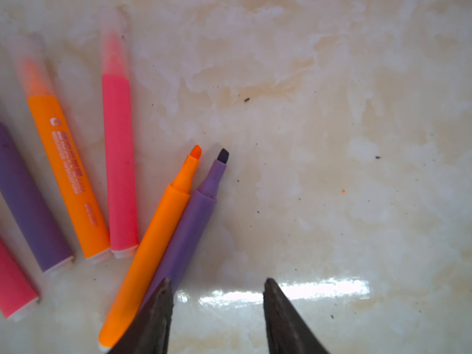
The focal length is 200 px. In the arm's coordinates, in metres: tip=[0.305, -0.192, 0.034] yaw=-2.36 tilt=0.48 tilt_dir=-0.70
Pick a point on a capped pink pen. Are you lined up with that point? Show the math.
Capped pink pen: pixel (119, 162)
Spot straight below the gripper: (216, 265)
Offset right in the picture: about -0.055 m
Offset up in the picture: about 0.058 m
Picture right, in the arm's axes = (cos(yaw), sin(yaw)) = (cos(-2.36), sin(-2.36)) = (-0.710, -0.704)
Picture up, in the arm's axes = (-sin(yaw), cos(yaw)) = (0.704, -0.710)
Move = offset right * picture right + offset up * picture up = -0.055 * (-0.710, -0.704) + 0.058 * (0.704, -0.710) = (0.080, -0.002) m
New position = tip + move = (0.305, -0.192) + (0.080, -0.002) = (0.385, -0.194) m
Distance to move = sqrt(0.080^2 + (-0.002)^2) = 0.080 m
Lined up (within 0.02 m)? 0.080 >= 0.02, so no
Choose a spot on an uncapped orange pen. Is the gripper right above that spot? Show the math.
Uncapped orange pen: pixel (149, 245)
Spot straight below the gripper: (216, 265)
Offset right in the picture: about -0.038 m
Offset up in the picture: about 0.015 m
Picture right, in the arm's axes = (cos(yaw), sin(yaw)) = (cos(-2.36), sin(-2.36)) = (-0.710, -0.704)
Picture up, in the arm's axes = (-sin(yaw), cos(yaw)) = (0.704, -0.710)
Move = offset right * picture right + offset up * picture up = -0.038 * (-0.710, -0.704) + 0.015 * (0.704, -0.710) = (0.038, 0.016) m
New position = tip + move = (0.305, -0.192) + (0.038, 0.016) = (0.343, -0.176) m
Distance to move = sqrt(0.038^2 + 0.016^2) = 0.041 m
Lined up (within 0.02 m)? 0.041 >= 0.02, so no
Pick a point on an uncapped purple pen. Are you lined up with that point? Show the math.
Uncapped purple pen: pixel (190, 226)
Spot straight below the gripper: (216, 265)
Offset right in the picture: about -0.014 m
Offset up in the picture: about 0.025 m
Picture right, in the arm's axes = (cos(yaw), sin(yaw)) = (cos(-2.36), sin(-2.36)) = (-0.710, -0.704)
Picture up, in the arm's axes = (-sin(yaw), cos(yaw)) = (0.704, -0.710)
Move = offset right * picture right + offset up * picture up = -0.014 * (-0.710, -0.704) + 0.025 * (0.704, -0.710) = (0.028, -0.008) m
New position = tip + move = (0.305, -0.192) + (0.028, -0.008) = (0.333, -0.200) m
Distance to move = sqrt(0.028^2 + (-0.008)^2) = 0.029 m
Lined up (within 0.02 m)? 0.029 >= 0.02, so no
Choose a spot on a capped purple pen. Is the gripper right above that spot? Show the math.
Capped purple pen: pixel (21, 196)
Spot straight below the gripper: (216, 265)
Offset right in the picture: about -0.115 m
Offset up in the picture: about 0.040 m
Picture right, in the arm's axes = (cos(yaw), sin(yaw)) = (cos(-2.36), sin(-2.36)) = (-0.710, -0.704)
Picture up, in the arm's axes = (-sin(yaw), cos(yaw)) = (0.704, -0.710)
Move = offset right * picture right + offset up * picture up = -0.115 * (-0.710, -0.704) + 0.040 * (0.704, -0.710) = (0.110, 0.053) m
New position = tip + move = (0.305, -0.192) + (0.110, 0.053) = (0.415, -0.139) m
Distance to move = sqrt(0.110^2 + 0.053^2) = 0.122 m
Lined up (within 0.02 m)? 0.122 >= 0.02, so no
